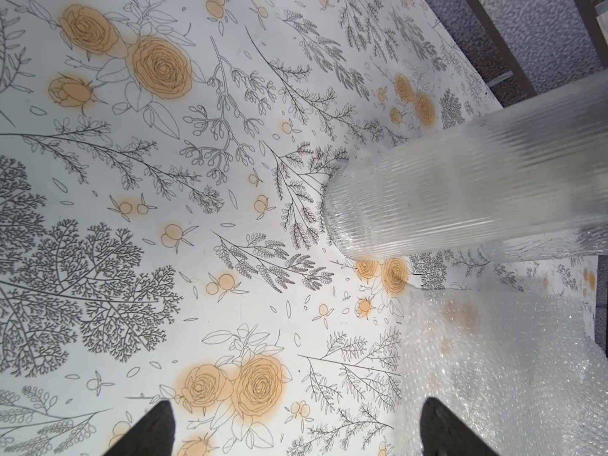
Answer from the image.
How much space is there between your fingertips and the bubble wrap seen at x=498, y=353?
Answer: approx 421 millimeters
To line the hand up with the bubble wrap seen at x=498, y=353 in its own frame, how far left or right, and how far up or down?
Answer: right 285 millimeters, down 209 millimeters
